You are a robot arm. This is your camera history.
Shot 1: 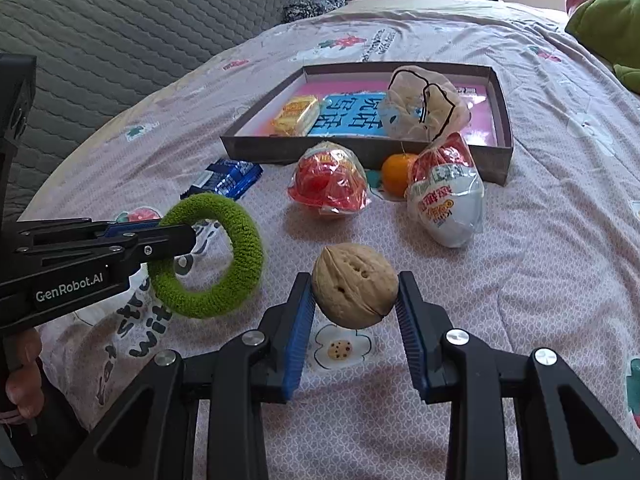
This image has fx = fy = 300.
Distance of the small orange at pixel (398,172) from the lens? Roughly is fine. 9 inches
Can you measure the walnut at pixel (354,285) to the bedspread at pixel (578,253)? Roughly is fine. 7 inches
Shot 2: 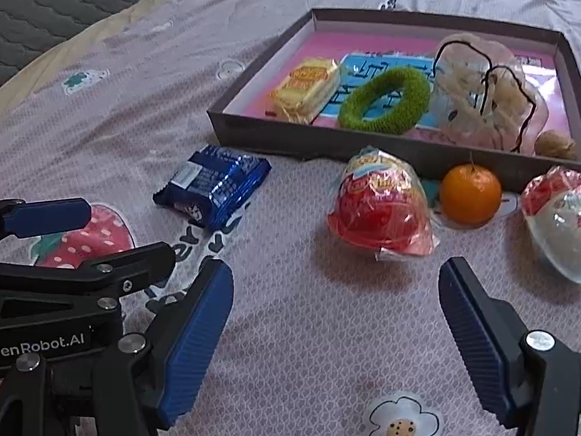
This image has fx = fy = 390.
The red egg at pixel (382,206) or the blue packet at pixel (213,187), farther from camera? the blue packet
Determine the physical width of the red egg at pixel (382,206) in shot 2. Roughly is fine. 2 inches
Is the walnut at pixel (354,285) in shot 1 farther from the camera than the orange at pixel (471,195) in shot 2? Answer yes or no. no
